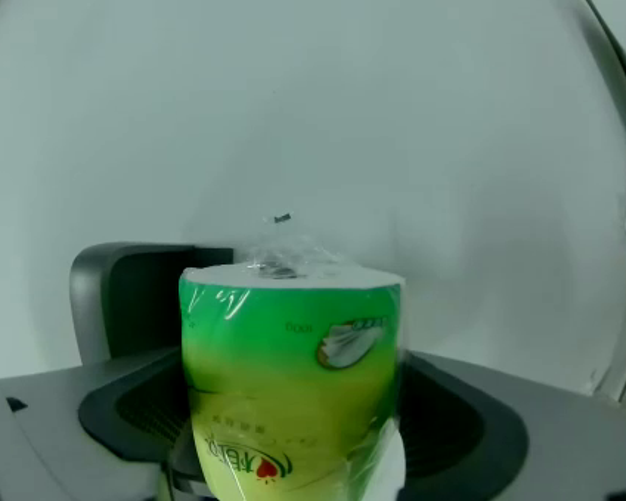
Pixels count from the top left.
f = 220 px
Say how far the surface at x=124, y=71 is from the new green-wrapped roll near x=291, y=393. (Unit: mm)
279

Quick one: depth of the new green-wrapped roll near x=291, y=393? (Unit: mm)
50

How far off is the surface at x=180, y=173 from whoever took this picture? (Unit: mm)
148

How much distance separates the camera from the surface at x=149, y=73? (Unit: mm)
134

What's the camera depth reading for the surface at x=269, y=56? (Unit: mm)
143

